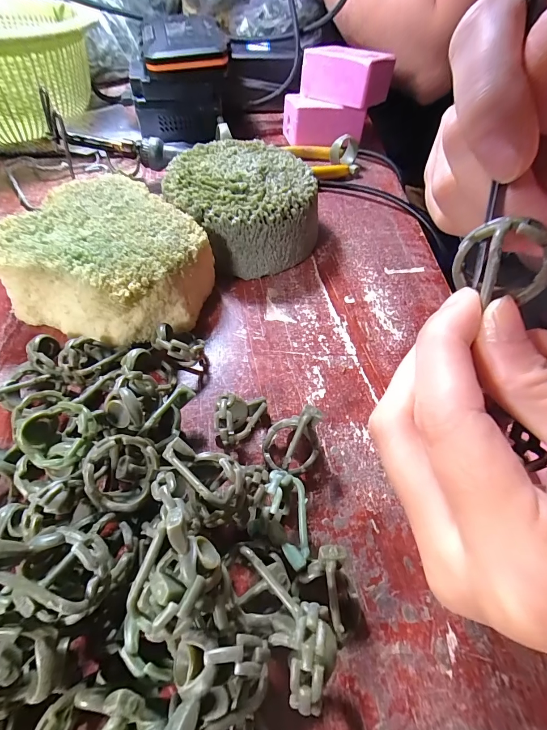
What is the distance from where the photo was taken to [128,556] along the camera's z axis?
0.11 metres

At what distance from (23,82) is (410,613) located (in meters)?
0.42

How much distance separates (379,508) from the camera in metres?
0.14

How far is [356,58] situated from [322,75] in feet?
0.09

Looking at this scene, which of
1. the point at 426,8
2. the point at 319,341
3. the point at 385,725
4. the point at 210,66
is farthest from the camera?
the point at 426,8

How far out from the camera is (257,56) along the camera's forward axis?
34.4 cm

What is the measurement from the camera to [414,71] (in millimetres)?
351

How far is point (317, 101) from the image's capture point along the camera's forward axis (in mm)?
307

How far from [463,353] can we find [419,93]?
1.396 ft

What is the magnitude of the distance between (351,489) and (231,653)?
8.0cm

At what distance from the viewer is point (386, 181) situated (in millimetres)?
310

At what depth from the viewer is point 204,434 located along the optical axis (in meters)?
0.16

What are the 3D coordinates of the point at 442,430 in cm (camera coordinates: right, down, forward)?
(4.1, 1.6, 8.0)

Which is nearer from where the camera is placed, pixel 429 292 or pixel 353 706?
pixel 353 706

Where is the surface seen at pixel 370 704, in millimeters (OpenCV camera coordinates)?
(32, 113, 109)

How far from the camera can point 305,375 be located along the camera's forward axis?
0.601ft

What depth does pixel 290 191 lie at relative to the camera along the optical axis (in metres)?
0.21

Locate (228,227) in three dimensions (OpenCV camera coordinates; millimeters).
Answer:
(-27, -82, 197)

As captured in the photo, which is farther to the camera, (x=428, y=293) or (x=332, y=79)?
(x=332, y=79)

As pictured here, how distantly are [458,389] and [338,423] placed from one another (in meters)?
0.09

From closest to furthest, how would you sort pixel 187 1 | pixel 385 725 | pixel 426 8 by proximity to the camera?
pixel 385 725
pixel 426 8
pixel 187 1

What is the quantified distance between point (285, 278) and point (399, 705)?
0.695ft

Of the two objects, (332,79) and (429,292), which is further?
(332,79)
